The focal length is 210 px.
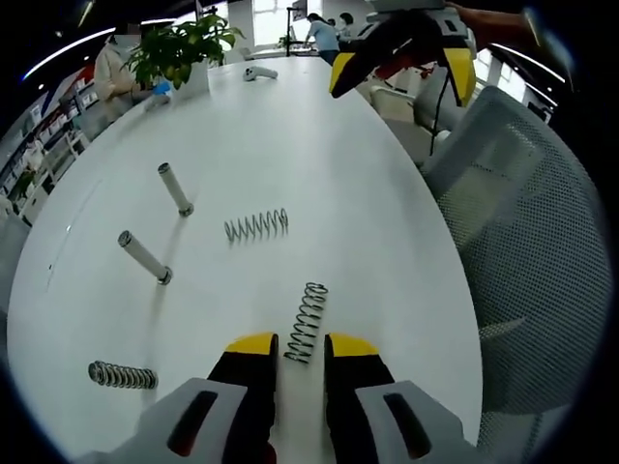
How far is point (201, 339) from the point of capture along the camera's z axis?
11.8cm

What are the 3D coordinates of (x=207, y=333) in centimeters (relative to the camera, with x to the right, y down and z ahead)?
(-6.7, 6.5, 12.1)

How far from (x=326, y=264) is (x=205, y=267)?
96 mm

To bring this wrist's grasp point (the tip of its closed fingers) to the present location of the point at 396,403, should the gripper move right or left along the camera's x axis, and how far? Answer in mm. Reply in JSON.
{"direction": "right", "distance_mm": 27}

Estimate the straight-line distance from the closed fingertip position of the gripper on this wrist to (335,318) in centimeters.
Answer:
2.3

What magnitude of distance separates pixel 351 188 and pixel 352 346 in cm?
15.4

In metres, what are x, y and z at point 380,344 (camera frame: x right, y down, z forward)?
(0.051, 0.070, 0.118)

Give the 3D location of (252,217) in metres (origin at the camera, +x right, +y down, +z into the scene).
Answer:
(-0.045, -0.021, 0.175)

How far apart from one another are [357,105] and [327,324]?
419 millimetres

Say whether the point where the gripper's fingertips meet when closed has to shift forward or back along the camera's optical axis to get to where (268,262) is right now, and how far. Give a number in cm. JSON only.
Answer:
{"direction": "forward", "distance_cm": 3.7}

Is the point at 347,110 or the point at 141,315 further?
the point at 347,110

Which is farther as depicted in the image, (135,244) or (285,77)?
(285,77)

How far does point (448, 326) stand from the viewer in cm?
12.0

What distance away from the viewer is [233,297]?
0.137m

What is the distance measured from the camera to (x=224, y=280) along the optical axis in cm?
14.4

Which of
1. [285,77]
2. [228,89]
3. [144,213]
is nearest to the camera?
[144,213]

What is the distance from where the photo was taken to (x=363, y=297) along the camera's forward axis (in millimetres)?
137

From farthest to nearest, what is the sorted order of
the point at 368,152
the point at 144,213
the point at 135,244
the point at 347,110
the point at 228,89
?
1. the point at 228,89
2. the point at 347,110
3. the point at 368,152
4. the point at 144,213
5. the point at 135,244

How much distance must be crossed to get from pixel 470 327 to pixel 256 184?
0.245 m

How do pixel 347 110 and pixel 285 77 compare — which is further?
pixel 285 77

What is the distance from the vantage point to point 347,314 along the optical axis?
0.131 m

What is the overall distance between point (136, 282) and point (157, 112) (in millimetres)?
667

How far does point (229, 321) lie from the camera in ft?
0.416

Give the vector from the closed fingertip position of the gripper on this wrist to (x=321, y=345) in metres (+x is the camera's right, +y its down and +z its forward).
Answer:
(0.008, 0.009, 0.004)

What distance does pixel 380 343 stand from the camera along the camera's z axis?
0.118 m

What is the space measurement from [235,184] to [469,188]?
10.35 inches

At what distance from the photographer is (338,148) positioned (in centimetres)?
24.3
